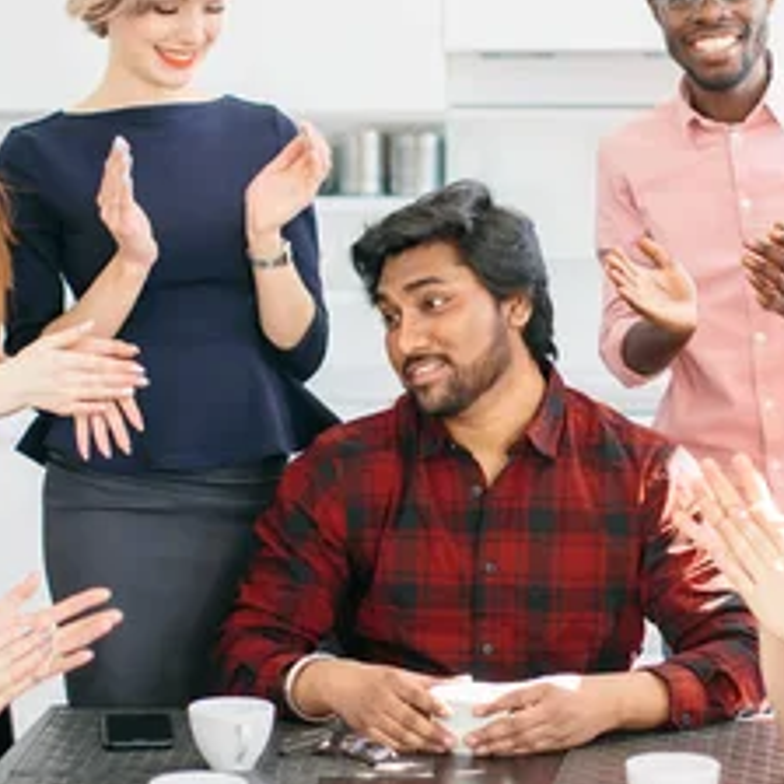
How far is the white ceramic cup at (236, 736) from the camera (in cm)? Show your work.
Opposite edges: (187, 724), (275, 724)
Actual span ≈ 7.8 cm
Apparent span = 275 − 187 = 88 px
Focal length ≈ 2360 px
Depth = focal length × actual span ÷ apparent span = 2360 × 7.8 ÷ 88 = 209.2 cm
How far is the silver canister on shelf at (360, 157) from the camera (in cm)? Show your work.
Opposite edges: (358, 126), (358, 197)
Actual span ≈ 16.6 cm
Apparent span = 197 − 126 = 71 px
Depth = focal length × actual span ÷ apparent span = 2360 × 16.6 ÷ 71 = 551.8 cm
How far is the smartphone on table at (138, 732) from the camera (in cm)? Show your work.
Opposite edges: (101, 731), (175, 731)
Actual span ≈ 7.1 cm
Apparent span = 175 − 101 = 74 px
Depth = focal length × actual span ÷ apparent span = 2360 × 7.1 ÷ 74 = 226.4 cm
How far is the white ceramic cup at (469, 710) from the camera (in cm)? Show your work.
Opposite edges: (432, 691), (513, 691)
Actual span ≈ 7.6 cm
Apparent span = 513 − 432 = 81 px
Depth = focal length × actual span ÷ apparent span = 2360 × 7.6 ÷ 81 = 221.4 cm
